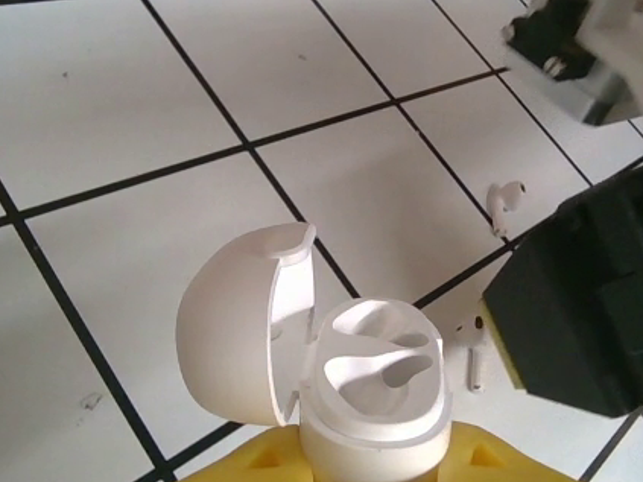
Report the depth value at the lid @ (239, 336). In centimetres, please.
That's 7.3 centimetres.

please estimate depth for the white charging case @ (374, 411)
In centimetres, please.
Its depth is about 7.9 centimetres.

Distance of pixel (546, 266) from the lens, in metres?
Pixel (546, 266) sits about 0.175 metres away.

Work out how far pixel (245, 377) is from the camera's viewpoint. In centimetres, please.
That's 7.4 centimetres.

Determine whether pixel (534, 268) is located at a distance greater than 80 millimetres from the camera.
Yes

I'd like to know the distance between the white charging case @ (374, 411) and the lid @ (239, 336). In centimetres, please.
About 2.1 centimetres, straight-line.

